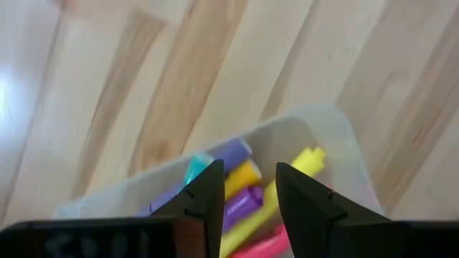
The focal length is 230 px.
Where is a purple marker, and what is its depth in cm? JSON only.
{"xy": [246, 203], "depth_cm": 16.7}
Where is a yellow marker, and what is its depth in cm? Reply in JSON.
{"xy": [244, 176], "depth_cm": 17.2}
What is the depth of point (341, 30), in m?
0.171
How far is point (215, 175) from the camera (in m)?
0.088
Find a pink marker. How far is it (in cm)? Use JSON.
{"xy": [273, 246], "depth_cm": 17.6}
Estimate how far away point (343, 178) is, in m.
0.185
